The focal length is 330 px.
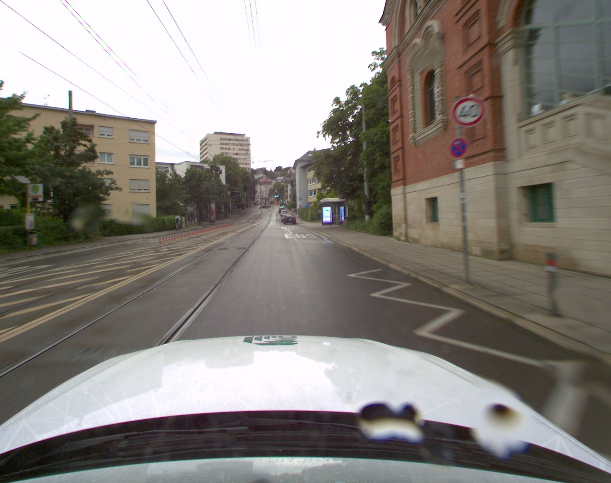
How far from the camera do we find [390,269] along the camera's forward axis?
9.71m

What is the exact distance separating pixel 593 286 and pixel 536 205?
9.77 feet

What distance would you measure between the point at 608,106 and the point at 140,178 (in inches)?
1456

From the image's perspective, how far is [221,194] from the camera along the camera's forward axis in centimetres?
7488

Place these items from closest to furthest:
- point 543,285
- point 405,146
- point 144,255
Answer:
point 543,285 → point 144,255 → point 405,146

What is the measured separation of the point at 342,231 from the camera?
2474 cm

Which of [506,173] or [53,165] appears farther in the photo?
[53,165]

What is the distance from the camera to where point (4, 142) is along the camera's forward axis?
12.8m

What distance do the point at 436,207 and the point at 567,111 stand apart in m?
6.06

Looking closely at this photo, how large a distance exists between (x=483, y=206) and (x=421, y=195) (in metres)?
4.23

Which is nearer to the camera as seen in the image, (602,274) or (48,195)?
(602,274)

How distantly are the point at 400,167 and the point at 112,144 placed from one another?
1198 inches

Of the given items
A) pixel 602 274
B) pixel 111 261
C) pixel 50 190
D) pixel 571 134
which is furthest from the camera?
pixel 50 190

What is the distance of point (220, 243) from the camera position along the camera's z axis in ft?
57.4

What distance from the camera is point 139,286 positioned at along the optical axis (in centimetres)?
696

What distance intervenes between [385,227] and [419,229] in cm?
500

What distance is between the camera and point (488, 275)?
7.69 meters

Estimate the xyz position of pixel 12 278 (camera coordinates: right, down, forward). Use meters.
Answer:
(-8.10, 1.03, 8.22)

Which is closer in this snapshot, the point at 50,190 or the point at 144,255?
the point at 144,255

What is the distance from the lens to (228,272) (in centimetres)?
861

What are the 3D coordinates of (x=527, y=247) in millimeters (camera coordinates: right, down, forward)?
(5471, 104, 9059)

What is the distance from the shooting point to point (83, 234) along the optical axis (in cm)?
2109

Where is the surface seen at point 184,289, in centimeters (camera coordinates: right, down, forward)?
(-258, 98, 671)
